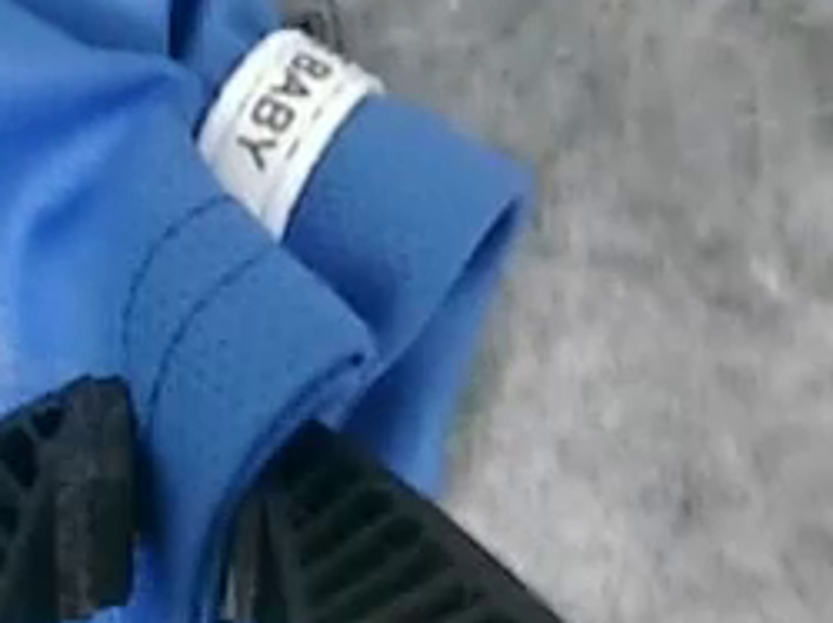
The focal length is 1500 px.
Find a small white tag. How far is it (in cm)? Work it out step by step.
Position in the image: (291, 94)
Edge pixels: (225, 90), (322, 154)
Size in pixels = √((322 - 225)² + (154 - 90)²) = 116 px
Actual size ≈ 1.1 cm
Depth = focal length × actual size / size in pixels = 1500 × 1.1 / 116 = 14.2 cm
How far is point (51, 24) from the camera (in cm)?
13.4
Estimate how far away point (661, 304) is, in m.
0.159
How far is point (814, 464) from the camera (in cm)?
16.4
